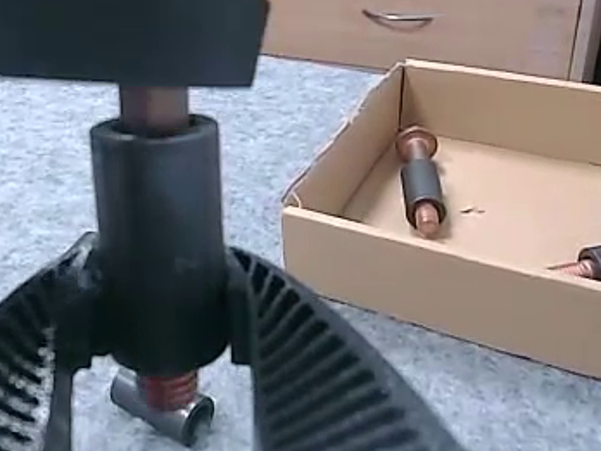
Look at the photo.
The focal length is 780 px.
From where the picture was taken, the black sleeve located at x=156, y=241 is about 0.113 m away.
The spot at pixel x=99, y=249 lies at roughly 0.121 m from the camera.
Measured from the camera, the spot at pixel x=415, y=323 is 0.308 m away.
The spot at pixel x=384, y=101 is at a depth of 0.396 m.
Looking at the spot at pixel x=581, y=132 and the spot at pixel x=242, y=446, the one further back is the spot at pixel x=581, y=132.
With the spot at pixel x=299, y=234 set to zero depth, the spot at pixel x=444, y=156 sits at 0.095 m.
